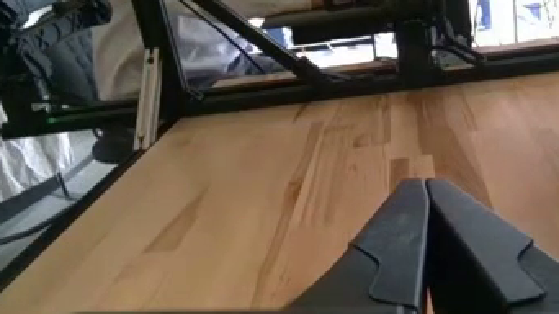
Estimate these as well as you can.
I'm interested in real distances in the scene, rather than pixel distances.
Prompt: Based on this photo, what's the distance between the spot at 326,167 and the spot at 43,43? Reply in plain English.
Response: The spot at 326,167 and the spot at 43,43 are 48.1cm apart.

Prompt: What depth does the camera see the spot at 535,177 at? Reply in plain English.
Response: The distance between the lens and the spot at 535,177 is 44.8cm.

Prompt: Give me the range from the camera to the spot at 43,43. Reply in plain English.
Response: The camera sees the spot at 43,43 at a depth of 80.8cm.

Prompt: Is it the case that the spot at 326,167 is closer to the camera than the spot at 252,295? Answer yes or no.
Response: no

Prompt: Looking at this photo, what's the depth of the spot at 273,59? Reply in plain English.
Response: The camera is separated from the spot at 273,59 by 75.4cm.

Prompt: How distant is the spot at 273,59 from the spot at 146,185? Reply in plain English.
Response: The direct distance between the spot at 146,185 and the spot at 273,59 works out to 25.2cm.

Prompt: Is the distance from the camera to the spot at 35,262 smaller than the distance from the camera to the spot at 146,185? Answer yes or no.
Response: yes

